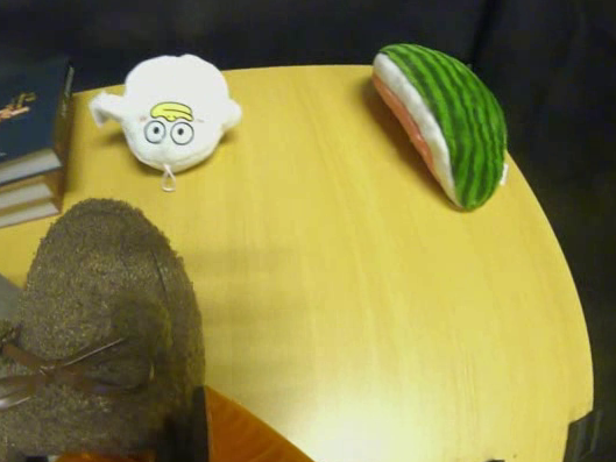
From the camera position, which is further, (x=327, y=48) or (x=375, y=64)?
(x=327, y=48)

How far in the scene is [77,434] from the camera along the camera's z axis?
0.080 meters

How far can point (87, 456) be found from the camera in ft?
0.250

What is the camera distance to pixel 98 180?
47.4 cm

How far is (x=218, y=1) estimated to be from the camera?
60.0 centimetres

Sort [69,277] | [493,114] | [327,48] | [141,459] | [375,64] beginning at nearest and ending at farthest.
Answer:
[141,459] → [69,277] → [493,114] → [375,64] → [327,48]

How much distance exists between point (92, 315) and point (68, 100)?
50.7 cm

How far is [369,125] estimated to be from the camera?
57.8 centimetres

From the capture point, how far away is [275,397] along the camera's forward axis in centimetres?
32.6

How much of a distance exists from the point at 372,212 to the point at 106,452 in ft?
1.393

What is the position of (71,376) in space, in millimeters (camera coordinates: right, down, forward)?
(-68, 52, 91)

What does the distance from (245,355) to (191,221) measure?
197mm

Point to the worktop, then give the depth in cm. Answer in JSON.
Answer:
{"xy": [362, 296], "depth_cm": 40.2}

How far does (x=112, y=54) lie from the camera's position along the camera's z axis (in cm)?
62.3

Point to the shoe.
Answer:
[107,320]

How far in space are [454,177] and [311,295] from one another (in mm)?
232

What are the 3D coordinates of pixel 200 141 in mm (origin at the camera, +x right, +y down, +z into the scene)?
(-129, -131, 455)

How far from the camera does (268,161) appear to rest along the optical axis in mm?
514

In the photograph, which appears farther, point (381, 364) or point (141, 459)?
point (381, 364)
